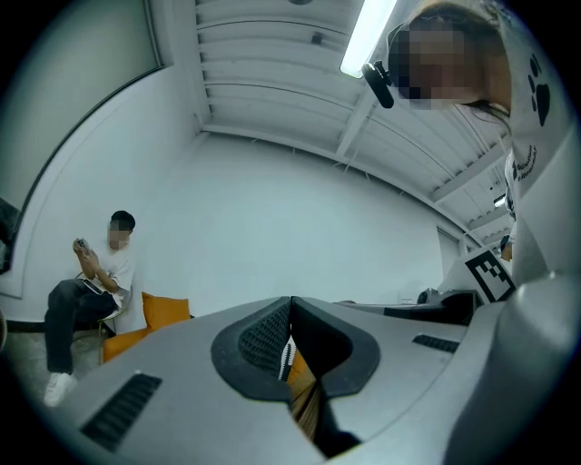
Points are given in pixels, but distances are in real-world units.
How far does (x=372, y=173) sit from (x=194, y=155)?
253.7 cm

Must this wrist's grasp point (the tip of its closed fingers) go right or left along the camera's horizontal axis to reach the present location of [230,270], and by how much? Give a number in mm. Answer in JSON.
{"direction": "left", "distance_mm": 544}

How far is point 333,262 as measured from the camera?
4.397 ft

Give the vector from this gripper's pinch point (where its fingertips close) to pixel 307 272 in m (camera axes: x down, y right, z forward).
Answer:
(0.332, 0.148, 1.148)

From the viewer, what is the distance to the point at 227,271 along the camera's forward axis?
3.692 ft

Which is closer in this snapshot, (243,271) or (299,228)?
(243,271)

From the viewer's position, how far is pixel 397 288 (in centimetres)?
134.4

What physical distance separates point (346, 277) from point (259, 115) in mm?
2269

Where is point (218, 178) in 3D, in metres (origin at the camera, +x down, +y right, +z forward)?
(-0.623, -0.853, 1.452)

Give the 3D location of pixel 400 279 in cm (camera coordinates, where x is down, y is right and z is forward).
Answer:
(60.1, 137.3, 139.5)

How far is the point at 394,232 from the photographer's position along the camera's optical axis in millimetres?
1627

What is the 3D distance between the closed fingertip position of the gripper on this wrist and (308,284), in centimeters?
120.0

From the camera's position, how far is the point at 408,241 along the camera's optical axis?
1627 mm

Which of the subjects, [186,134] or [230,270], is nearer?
[230,270]

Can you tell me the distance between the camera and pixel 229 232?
1.254m

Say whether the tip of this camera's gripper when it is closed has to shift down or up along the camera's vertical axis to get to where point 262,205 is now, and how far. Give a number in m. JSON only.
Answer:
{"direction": "up", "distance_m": 0.325}

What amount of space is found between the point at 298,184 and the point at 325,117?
942mm

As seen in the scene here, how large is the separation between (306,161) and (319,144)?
28.3cm

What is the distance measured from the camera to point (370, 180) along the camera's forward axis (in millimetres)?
1927

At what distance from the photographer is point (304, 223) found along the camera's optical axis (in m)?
1.437

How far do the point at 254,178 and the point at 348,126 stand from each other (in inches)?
51.01

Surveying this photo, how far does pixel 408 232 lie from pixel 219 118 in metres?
3.294

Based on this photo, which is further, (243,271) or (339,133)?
(339,133)

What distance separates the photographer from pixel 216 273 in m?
1.096

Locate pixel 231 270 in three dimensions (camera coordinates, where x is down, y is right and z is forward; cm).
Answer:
(34.5, -52.8, 113.4)
